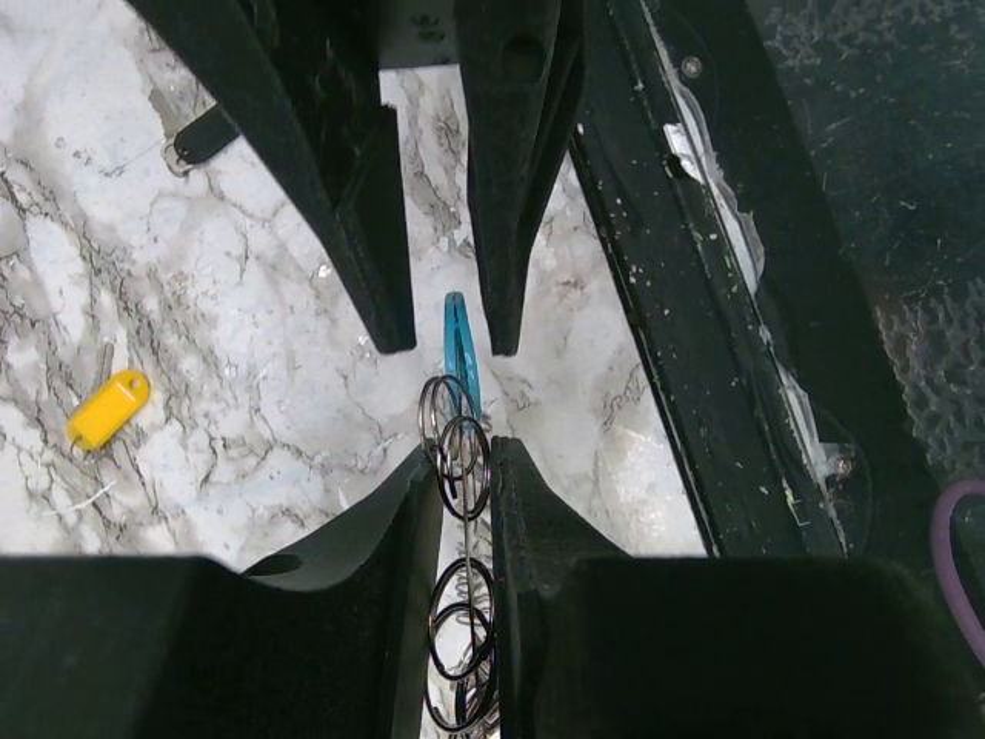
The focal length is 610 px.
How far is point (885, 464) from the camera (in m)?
0.33
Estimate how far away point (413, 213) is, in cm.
33.6
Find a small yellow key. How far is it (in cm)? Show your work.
Location: (125, 393)
Opposite edges: (74, 443), (142, 375)
Size in the image = √((142 - 74)² + (443 - 375)²) = 96 px
Actual size ≈ 4.9 cm
Distance = focal length × actual size / size in the image = 610 × 4.9 / 96 = 31.1 cm
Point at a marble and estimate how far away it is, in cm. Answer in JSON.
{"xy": [274, 419], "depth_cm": 32.2}
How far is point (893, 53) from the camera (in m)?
0.35
